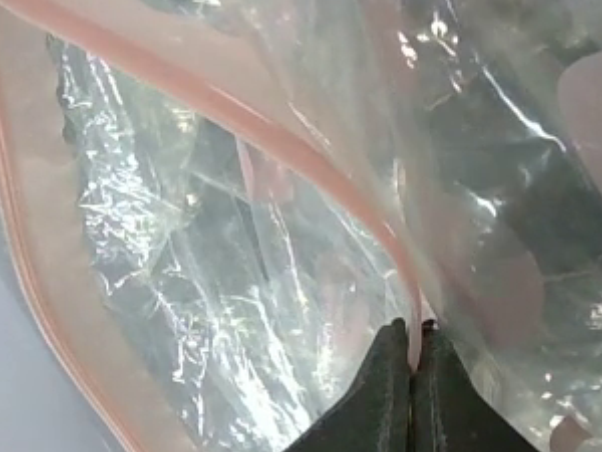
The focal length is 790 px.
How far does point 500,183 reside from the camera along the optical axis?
0.136 m

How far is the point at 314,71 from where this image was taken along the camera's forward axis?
16.5 centimetres

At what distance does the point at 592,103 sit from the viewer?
11.3 centimetres

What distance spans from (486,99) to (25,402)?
800 millimetres

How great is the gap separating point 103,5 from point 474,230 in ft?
0.357

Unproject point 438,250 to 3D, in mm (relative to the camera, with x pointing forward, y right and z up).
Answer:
(151, 27, -5)

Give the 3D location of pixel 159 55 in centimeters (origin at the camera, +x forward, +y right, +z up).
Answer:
(18.7, -3.2, 3.9)

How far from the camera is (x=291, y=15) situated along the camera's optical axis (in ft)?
0.537

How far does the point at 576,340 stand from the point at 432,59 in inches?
2.24

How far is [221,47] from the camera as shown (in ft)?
0.597

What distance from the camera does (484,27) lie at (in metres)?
0.124

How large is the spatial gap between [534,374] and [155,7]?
0.123m

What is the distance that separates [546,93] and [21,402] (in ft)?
2.667

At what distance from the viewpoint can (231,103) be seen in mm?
176

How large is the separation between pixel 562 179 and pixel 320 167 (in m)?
0.057

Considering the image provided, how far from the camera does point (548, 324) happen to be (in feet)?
0.461

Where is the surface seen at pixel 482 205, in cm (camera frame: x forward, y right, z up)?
(14.1, 3.3, 0.4)

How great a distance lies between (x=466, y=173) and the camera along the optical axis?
141 millimetres
